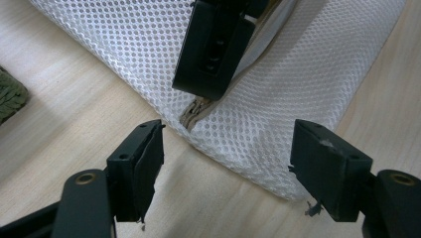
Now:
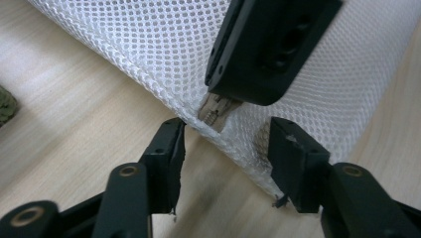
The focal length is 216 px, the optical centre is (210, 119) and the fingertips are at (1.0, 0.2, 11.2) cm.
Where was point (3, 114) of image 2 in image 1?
[16, 102]
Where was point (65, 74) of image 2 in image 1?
[70, 67]
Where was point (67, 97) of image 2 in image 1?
[72, 87]
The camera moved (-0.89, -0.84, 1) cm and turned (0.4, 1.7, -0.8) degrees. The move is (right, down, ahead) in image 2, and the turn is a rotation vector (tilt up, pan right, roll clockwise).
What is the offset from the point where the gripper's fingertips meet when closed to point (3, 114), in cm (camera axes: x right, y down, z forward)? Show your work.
Same point in image 1: (16, 102)
Lens distortion: small
Without the rotation = (16, 102) rotated by (-0.4, -1.7, 0.8) degrees = (4, 100)
Shift in y = 100 - 114 = -14 px
Pixels from centre = 100 - 119 = -19 px
Depth = (focal length * move down - pixels from centre * move ahead) / shift = (216 * (-0.84) - (-19) * 1) / (-14) = (-181.44 - (-19)) / (-14) = -162.44 / (-14) = 11.6 cm
Right of the camera = (x - centre x) * depth / focal length = (3 - 210) * 11.6 / 216 = -11.1 cm
Down from the camera = (y - centre y) * depth / focal length = (114 - 119) * 11.6 / 216 = -0.3 cm
From the fingertips = (right, down, depth) - fingertips = (-11.1, -0.3, 11.6) - (1.0, 0.2, 11.2) = (-12.1, -0.5, 0.4) cm
Would closing now pinch that exact spot? no
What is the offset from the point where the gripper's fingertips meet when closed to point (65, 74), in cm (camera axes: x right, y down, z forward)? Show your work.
Same point in image 1: (70, 67)
Lens distortion: small
Without the rotation = (70, 67) rotated by (-0.4, -1.7, 0.8) degrees = (62, 66)
Shift in y = 66 - 74 = -8 px, too small to triangulate
Estimated depth ~ 14.0 cm
Right of the camera = (x - centre x) * depth / focal length = (65 - 210) * 14.0 / 216 = -9.4 cm
Down from the camera = (y - centre y) * depth / focal length = (74 - 119) * 14.0 / 216 = -2.9 cm
From the fingertips = (right, down, depth) - fingertips = (-9.4, -2.9, 14.0) - (1.0, 0.2, 11.2) = (-10.4, -3.1, 2.8) cm
Would closing now pinch that exact spot? no
